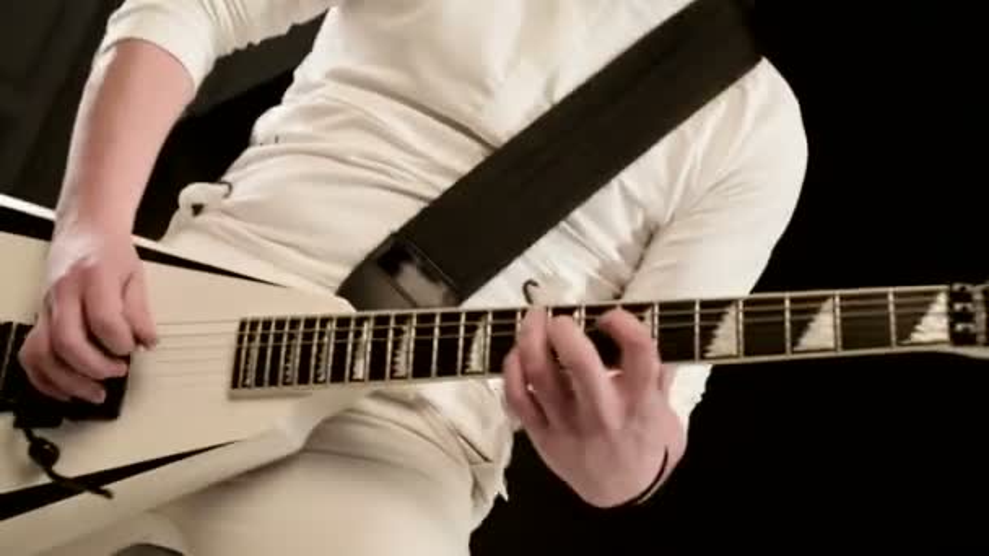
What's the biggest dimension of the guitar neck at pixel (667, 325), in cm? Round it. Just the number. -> 47
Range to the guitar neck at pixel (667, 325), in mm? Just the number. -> 1210
